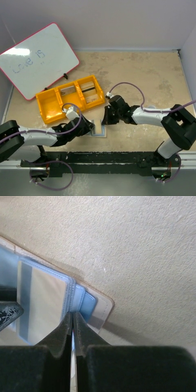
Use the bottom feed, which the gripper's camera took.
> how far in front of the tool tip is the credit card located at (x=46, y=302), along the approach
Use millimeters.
16 millimeters
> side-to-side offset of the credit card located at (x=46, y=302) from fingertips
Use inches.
1.0 inches to the left
